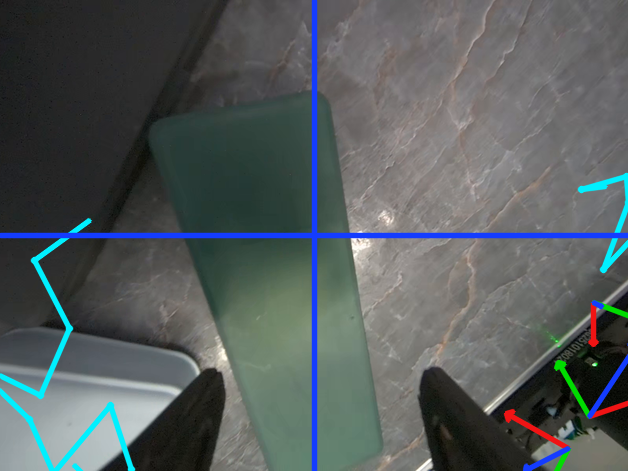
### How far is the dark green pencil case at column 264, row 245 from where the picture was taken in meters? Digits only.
0.113

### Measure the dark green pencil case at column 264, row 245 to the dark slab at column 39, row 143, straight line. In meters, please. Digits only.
0.084

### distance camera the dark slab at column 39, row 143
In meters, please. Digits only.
0.092

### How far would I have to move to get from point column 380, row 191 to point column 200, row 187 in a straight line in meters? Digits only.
0.093

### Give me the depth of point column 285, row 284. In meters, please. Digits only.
0.119

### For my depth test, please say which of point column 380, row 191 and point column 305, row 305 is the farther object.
point column 380, row 191

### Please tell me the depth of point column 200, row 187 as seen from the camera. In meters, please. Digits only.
0.103

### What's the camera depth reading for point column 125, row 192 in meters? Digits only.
0.120

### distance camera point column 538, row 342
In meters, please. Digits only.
0.216

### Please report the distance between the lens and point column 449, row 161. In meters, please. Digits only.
0.154

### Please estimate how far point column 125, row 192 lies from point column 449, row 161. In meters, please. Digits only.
0.169

